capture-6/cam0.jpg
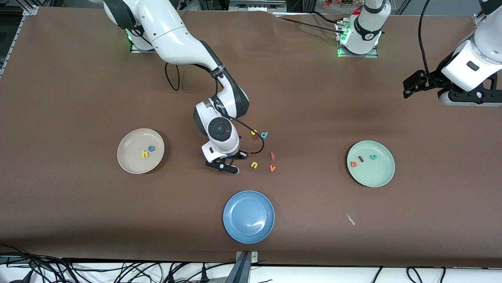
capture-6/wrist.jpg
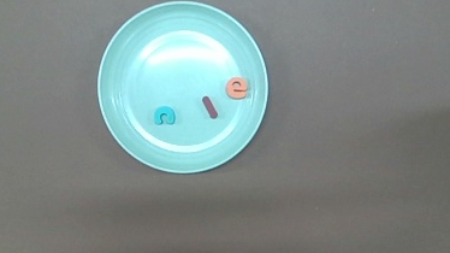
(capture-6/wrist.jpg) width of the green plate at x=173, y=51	0.200 m
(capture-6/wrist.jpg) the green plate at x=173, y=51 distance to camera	0.552 m
